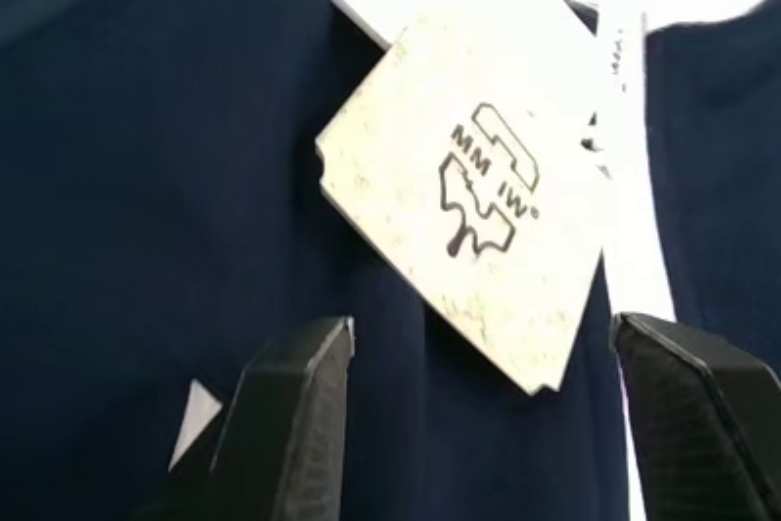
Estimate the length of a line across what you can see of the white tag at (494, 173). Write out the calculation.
Real size ≈ 5.8 cm
Edge pixels: (384, 58), (591, 275)
Size in pixels = √((591 - 384)² + (275 - 58)²) = 300 px
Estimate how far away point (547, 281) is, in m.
0.145
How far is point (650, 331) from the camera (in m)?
0.093
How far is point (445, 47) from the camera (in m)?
0.146
